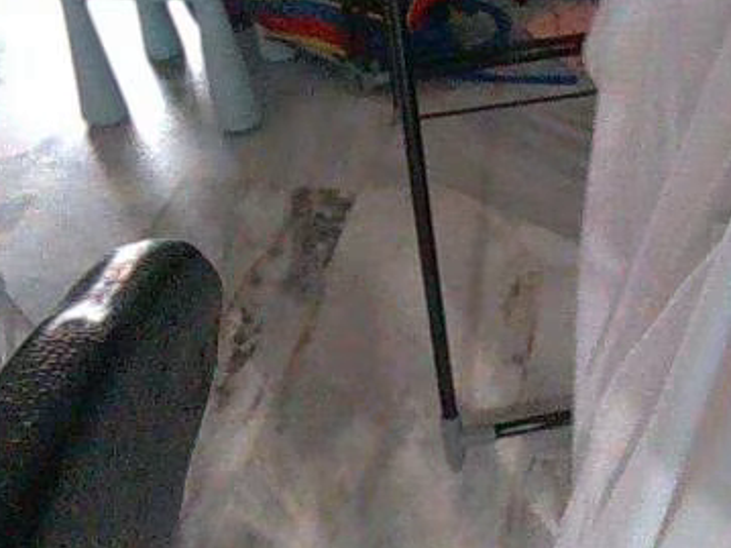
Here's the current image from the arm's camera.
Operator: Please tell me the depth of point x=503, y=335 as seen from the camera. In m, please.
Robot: 1.069 m
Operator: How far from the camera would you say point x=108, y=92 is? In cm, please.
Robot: 145.7 cm
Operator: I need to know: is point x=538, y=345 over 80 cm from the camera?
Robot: yep
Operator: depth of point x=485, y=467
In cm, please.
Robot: 94.2 cm
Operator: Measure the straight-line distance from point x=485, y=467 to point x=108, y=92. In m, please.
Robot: 0.939 m
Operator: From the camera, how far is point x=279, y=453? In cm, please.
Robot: 98.4 cm
